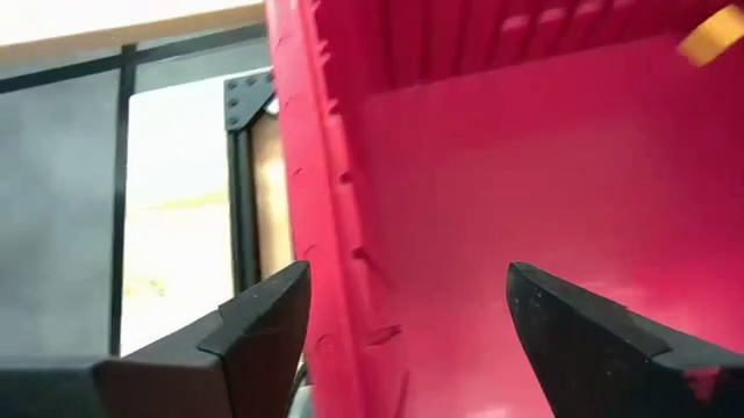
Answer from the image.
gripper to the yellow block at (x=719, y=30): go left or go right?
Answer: Right.
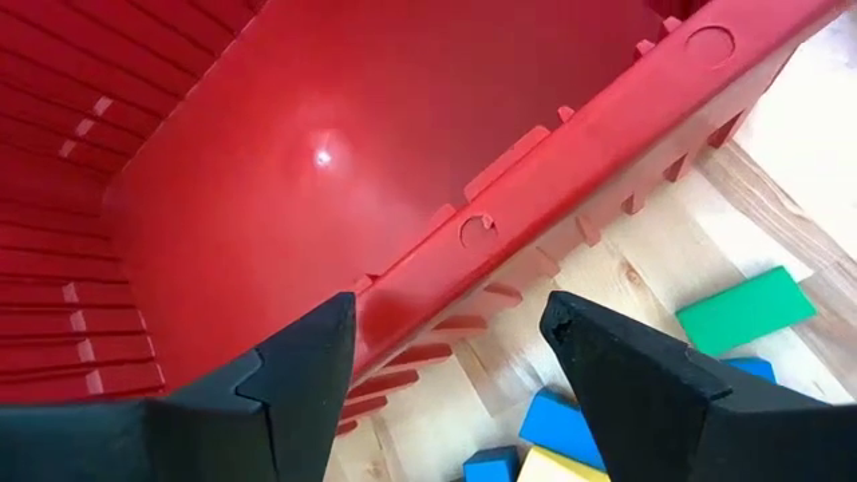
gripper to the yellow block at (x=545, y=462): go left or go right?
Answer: Right.
